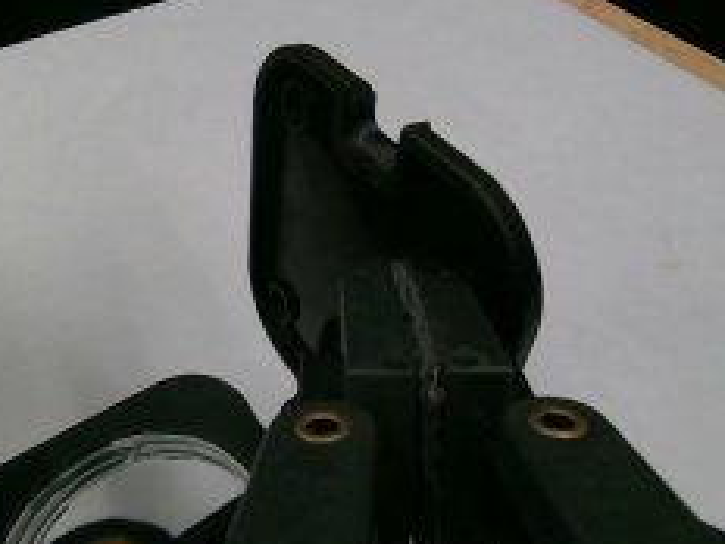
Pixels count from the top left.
Query: Which is nearer in depth, pixel (482, 342) or pixel (579, 176)?
Result: pixel (482, 342)
Query: Which is nearer in depth, the hinged lid at pixel (320, 186) or the white bench at pixel (645, 251)?
Result: the hinged lid
Query: Which is nearer in depth, pixel (385, 254) or pixel (542, 1)?
Result: pixel (385, 254)
Query: Which is nearer in depth, pixel (617, 89) or pixel (298, 336)?
Result: pixel (298, 336)
Query: Distance of pixel (395, 458) from the lens?
Result: 7.9 centimeters
Query: So how far is the white bench at pixel (645, 251) from the hinged lid at pixel (320, 186)?
Result: 22.3 centimeters
Query: Calculate the distance from pixel (482, 342) to pixel (542, 1).
Result: 43.8 centimeters
Query: Estimate the real-world distance between pixel (385, 254) and pixel (579, 176).
Result: 25.2 centimeters
